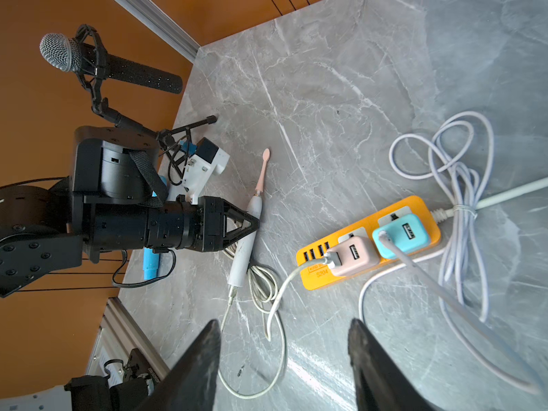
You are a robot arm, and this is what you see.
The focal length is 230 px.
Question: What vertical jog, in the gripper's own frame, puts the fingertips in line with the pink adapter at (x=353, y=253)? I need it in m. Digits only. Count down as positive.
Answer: +0.052

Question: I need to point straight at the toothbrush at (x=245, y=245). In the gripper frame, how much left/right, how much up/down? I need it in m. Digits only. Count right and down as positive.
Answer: (-0.067, +0.139)

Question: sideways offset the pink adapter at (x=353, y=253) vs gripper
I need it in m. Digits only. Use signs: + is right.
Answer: +0.064

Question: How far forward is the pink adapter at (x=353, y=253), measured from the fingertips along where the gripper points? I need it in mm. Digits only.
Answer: 113

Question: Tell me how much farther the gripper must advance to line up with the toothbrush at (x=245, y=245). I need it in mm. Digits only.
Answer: 241

